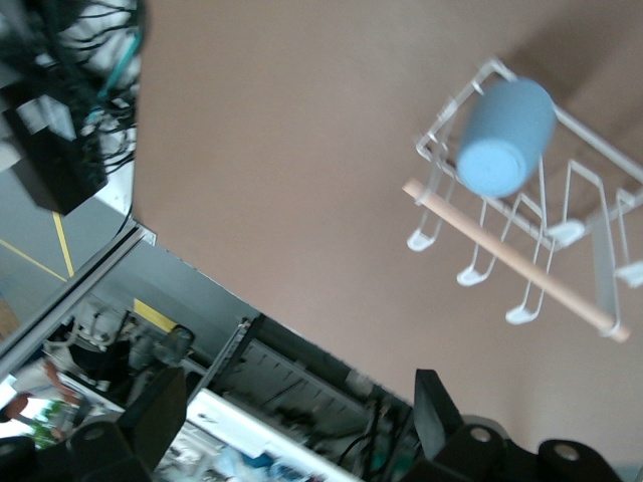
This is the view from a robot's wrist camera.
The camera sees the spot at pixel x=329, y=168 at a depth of 58.2 cm.
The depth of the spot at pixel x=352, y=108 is 49.9 cm.
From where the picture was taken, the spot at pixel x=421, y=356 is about 83.0 cm away.
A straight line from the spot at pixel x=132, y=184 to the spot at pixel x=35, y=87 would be 22.8 cm long.
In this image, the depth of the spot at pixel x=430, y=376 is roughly 14.2 cm.
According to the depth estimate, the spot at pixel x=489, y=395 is 83.1 cm from the camera.
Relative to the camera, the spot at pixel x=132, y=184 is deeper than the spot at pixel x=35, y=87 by 16.4 cm.
